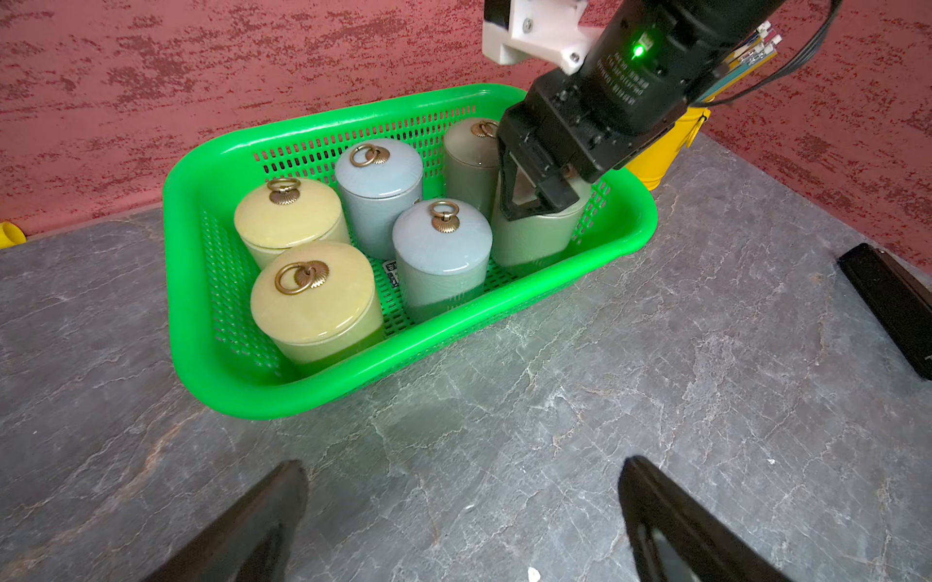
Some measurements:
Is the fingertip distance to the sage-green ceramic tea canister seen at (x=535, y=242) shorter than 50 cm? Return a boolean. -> True
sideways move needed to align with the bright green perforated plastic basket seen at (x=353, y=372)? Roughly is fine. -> 6 cm left
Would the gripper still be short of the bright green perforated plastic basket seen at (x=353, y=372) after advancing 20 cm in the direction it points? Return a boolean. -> False
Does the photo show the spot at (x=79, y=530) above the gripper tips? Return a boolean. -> False
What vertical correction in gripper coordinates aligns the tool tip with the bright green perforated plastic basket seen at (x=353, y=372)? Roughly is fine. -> 3 cm down
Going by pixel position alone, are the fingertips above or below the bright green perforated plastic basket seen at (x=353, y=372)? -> Below
